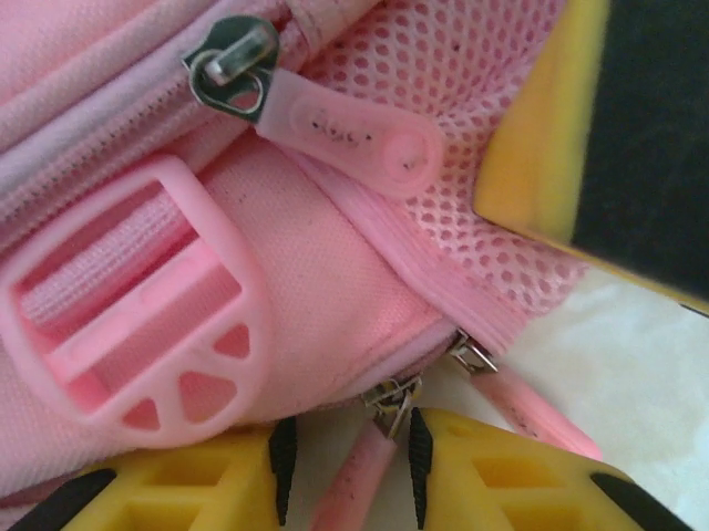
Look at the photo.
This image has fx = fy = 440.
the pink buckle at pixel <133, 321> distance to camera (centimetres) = 6
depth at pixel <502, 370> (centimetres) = 9
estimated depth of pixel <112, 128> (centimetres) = 5
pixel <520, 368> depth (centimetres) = 10
